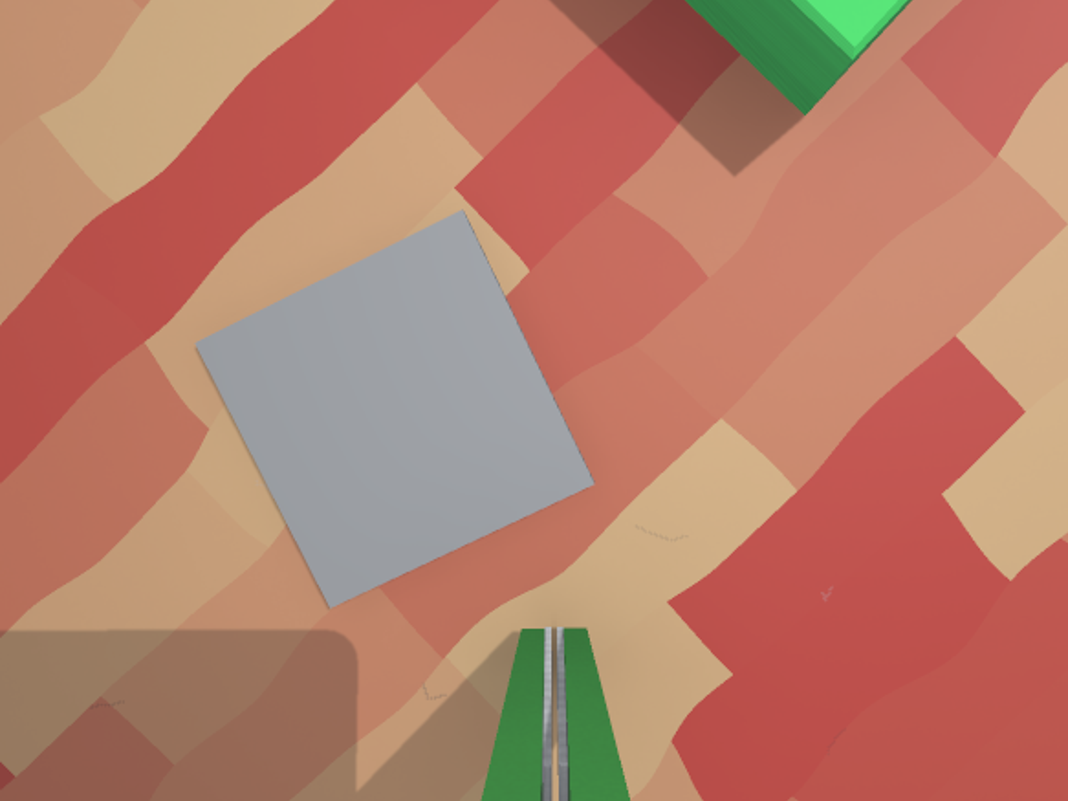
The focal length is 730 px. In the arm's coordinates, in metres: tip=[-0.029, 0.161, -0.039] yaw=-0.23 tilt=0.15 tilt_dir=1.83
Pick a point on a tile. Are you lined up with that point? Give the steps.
Tile: pixel (396, 409)
Where the gripper would land: (554, 653)
Offset right in the picture ≈ -0.027 m
Offset up in the picture ≈ 0.046 m
Picture right, in the arm's axes = (cos(yaw), sin(yaw)) = (cos(-0.23), sin(-0.23)) = (0.974, -0.228)
Picture up, in the arm's axes = (-sin(yaw), cos(yaw)) = (0.228, 0.974)
Move = offset right × picture right + offset up × picture up = -0.027 × (0.974, -0.228) + 0.046 × (0.228, 0.974) = (-0.016, 0.051) m
Target = tip + move = (-0.029, 0.161) + (-0.016, 0.051) = (-0.045, 0.212) m
Distance to move = √((-0.016)² + 0.051²) = 0.053 m
Lined up (within 0.02 m)? 0.053 ≥ 0.02, so no
